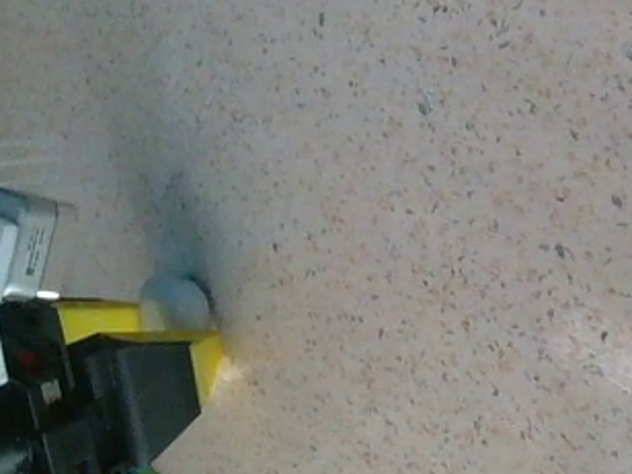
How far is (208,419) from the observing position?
44.5 cm

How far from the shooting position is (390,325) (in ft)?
1.026

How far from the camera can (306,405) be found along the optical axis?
369 millimetres

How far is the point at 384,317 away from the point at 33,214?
15.3cm

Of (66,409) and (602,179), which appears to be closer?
(602,179)

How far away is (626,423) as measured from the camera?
0.764 ft

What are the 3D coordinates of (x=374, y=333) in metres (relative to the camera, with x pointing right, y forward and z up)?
(0.024, 0.322, -0.038)

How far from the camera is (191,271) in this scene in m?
0.432

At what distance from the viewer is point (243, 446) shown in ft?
1.383

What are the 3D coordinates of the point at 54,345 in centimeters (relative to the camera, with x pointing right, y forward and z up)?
(-10.8, 36.1, -4.6)

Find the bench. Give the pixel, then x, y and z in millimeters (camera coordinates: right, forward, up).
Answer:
(470, 128), at (52, 263, 36)

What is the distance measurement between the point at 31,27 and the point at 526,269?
1.346ft

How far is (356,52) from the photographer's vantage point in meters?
0.302

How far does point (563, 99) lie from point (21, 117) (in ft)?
1.476

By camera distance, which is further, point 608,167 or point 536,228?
point 536,228

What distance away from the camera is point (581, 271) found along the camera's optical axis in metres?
0.237

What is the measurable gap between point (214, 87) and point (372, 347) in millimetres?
147

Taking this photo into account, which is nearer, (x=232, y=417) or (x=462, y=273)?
(x=462, y=273)
